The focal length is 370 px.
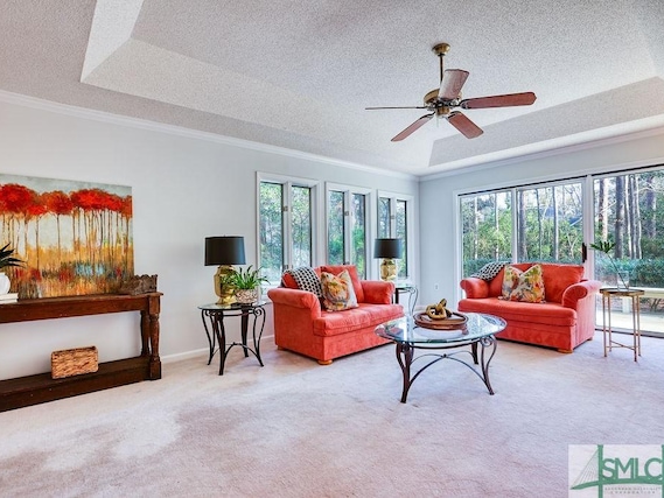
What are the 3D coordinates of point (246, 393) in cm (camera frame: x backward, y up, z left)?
(-300, -118, 70)

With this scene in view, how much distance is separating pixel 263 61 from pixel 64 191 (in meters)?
2.12

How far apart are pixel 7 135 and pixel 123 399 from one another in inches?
94.7

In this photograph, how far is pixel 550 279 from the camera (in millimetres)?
4722

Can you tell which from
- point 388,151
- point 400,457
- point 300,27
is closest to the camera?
point 400,457

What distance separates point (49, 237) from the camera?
3.17 meters

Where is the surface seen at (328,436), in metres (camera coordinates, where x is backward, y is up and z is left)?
(-2.31, -1.17, 0.02)

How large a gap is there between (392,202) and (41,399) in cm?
540

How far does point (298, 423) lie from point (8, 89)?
3.49 metres

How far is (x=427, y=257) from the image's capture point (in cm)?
693

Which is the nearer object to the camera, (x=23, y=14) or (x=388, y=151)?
(x=23, y=14)

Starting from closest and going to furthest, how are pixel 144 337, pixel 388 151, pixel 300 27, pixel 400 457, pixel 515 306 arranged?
pixel 400 457 → pixel 300 27 → pixel 144 337 → pixel 515 306 → pixel 388 151

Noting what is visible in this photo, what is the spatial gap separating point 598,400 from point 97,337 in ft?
14.0

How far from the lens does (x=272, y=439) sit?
228 cm

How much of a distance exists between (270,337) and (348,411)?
2.25 m

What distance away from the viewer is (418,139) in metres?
5.32

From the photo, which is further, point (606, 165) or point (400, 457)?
point (606, 165)

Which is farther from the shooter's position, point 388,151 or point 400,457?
point 388,151

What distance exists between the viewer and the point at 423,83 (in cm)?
345

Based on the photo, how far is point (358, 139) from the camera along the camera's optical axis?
479 centimetres

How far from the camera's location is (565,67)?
10.7 ft

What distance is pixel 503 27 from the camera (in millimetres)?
2640

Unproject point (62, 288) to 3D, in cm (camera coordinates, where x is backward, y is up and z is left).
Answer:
(-321, -35, 239)
